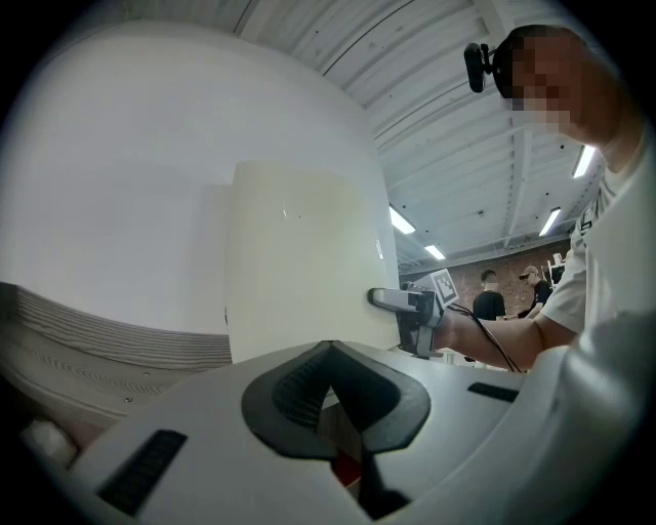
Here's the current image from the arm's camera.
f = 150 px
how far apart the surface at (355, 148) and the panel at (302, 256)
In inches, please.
Looks like 27.4 in.
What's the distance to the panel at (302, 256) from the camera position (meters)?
I'd say 0.199 m.
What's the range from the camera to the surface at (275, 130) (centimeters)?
34.2 cm.
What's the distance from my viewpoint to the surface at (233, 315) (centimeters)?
I'd say 14.5 cm.
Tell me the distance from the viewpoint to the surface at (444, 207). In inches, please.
Depth: 87.8 in.
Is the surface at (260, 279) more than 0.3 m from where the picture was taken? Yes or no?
No.
